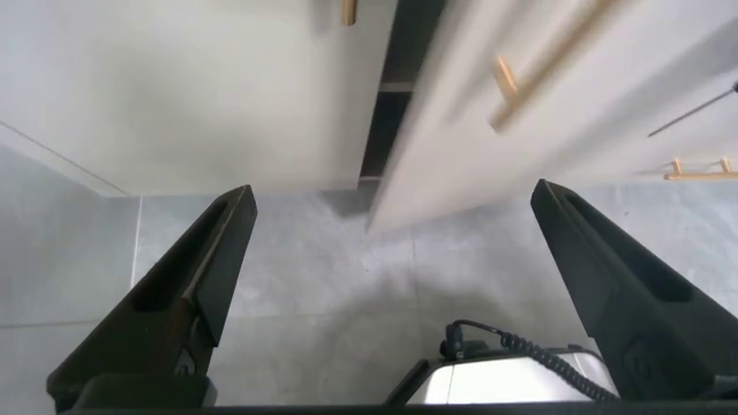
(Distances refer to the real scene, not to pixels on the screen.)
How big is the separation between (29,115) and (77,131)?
43 millimetres

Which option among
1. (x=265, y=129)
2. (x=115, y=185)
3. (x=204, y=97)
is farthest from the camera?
(x=115, y=185)

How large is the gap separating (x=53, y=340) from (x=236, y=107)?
407 millimetres

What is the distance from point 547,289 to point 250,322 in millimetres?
597

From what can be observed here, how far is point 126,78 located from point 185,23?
0.327 ft

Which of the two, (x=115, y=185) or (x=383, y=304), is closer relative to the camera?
(x=115, y=185)

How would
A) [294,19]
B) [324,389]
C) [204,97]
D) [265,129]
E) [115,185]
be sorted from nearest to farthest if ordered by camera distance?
[294,19] < [204,97] < [265,129] < [115,185] < [324,389]

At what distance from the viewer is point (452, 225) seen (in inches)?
31.49

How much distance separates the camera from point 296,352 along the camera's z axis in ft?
2.294

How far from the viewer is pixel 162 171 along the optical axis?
532 millimetres

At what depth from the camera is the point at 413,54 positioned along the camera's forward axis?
0.351 meters

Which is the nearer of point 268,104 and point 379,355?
point 268,104

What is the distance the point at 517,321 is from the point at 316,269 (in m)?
0.414

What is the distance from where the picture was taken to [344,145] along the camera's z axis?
51.2 centimetres

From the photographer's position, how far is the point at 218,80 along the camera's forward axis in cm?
34.9

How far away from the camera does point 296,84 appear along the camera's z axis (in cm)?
36.8

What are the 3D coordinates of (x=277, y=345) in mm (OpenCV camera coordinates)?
(-168, 246, 699)

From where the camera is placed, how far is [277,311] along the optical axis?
0.714 meters

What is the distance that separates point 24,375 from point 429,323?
606 mm

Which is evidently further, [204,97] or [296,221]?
[296,221]

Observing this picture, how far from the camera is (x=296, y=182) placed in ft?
2.068

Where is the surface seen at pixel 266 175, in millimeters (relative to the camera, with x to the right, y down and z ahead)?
(-157, -57, 588)

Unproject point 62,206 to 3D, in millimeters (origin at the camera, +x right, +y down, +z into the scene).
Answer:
(-422, -8, 518)
